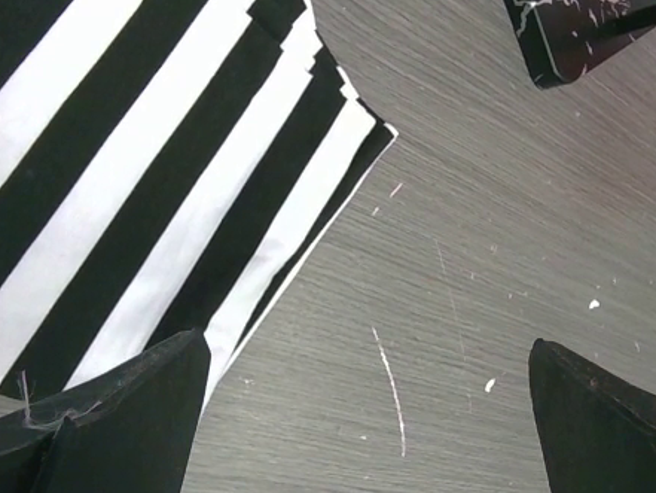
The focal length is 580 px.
Question: From the camera, how far is the surface at [397, 377] (inches)?
Answer: 12.6

Question: Find the depth of the surface at [173, 212]. (in inches)
Answer: 9.9

Question: Is the distance from the camera to the surface at [598, 420] greater than the distance to the surface at [371, 267]? Answer yes or no.
Answer: No

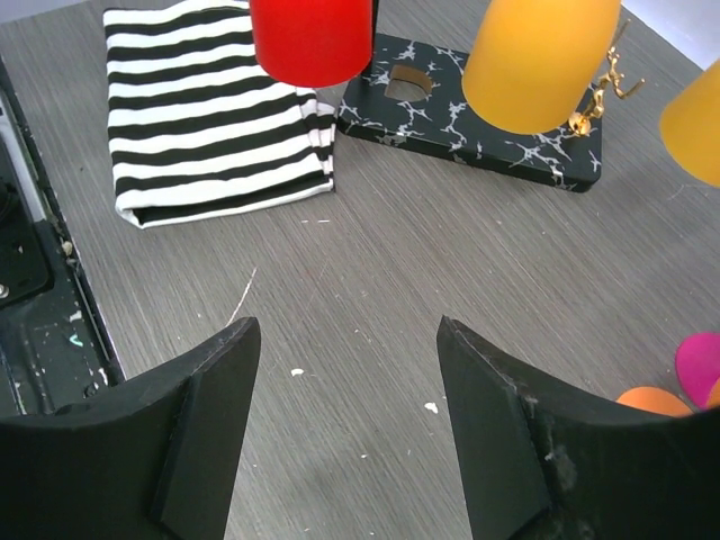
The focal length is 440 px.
Question: From the camera, how far is the surface at [507, 271] (inches)?
Answer: 15.3

Question: Find the depth of the surface at [541, 64]. (in inches)
Answer: 10.1

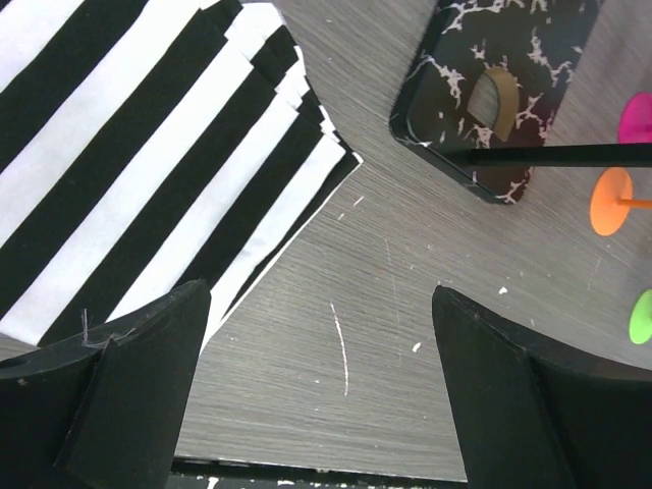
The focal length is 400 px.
Question: From the camera, how far is the surface at [162, 319] (inches)?
Answer: 4.2

Question: Find the depth of the surface at [109, 337]. (in inches)
Answer: 3.5

